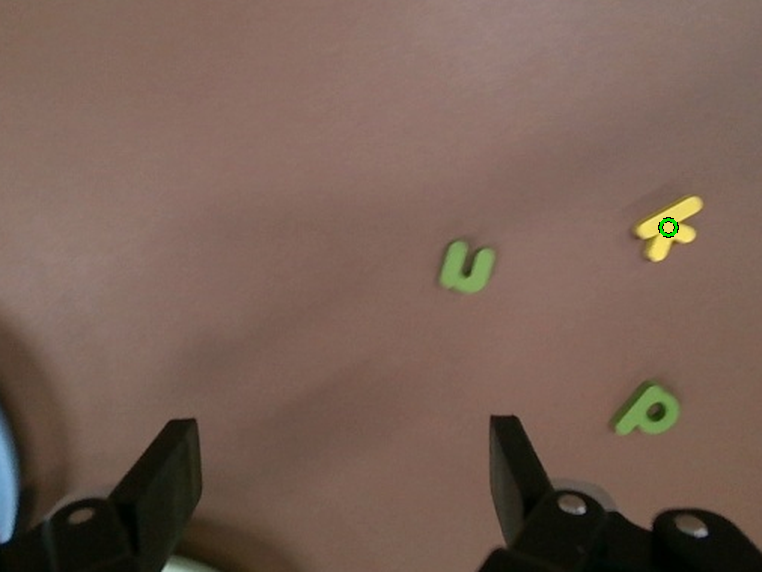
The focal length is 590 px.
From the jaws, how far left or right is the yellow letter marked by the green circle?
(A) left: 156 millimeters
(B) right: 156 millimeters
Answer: (B) right: 156 millimeters
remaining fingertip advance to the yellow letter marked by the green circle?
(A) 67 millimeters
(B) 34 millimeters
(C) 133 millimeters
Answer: (C) 133 millimeters
